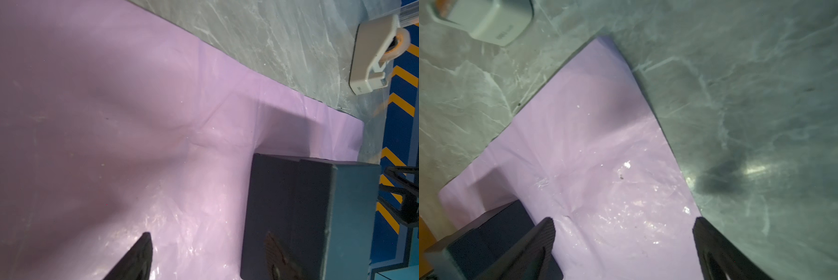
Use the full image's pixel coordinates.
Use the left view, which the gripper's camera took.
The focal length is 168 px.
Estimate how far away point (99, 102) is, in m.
0.10
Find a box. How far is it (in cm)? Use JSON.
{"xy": [299, 207], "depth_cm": 13.4}
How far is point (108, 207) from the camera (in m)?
0.11
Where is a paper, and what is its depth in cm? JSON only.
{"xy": [131, 102], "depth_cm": 10.9}
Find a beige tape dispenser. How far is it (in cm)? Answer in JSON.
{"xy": [369, 55], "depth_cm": 29.6}
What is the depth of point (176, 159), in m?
0.13
